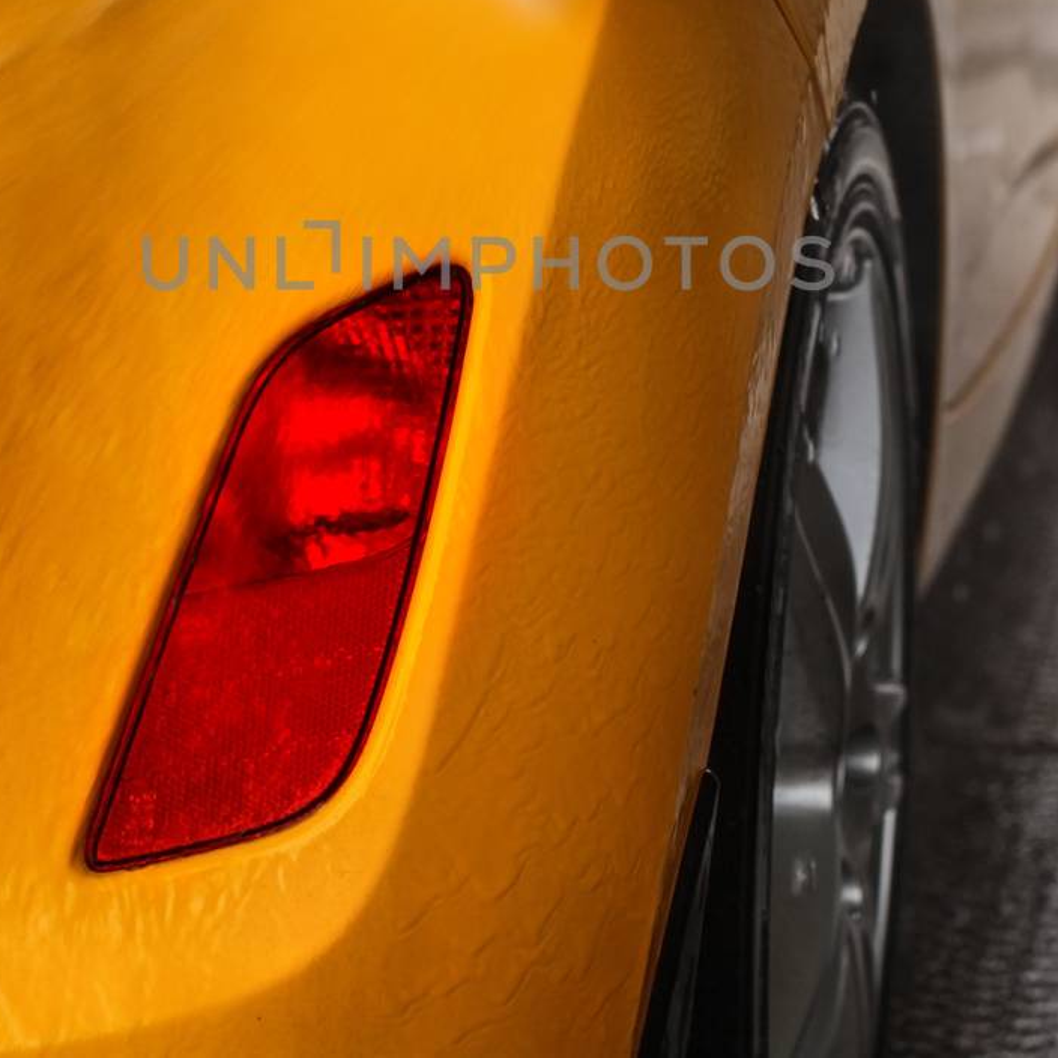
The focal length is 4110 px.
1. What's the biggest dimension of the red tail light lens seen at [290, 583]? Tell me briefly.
About 0.2 meters, I think.
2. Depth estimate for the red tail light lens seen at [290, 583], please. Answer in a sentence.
I'd say 1.3 meters.
